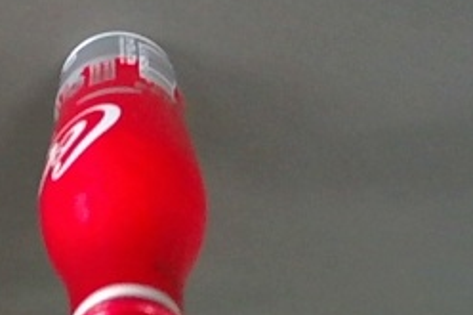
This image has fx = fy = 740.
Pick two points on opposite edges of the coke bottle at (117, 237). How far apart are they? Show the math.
Real span ≈ 4.6 cm
Edges: (42, 237), (205, 237)
Apparent span = 205 - 42 = 163 px
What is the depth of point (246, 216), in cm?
35.5
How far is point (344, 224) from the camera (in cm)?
36.1
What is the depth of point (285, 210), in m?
0.36
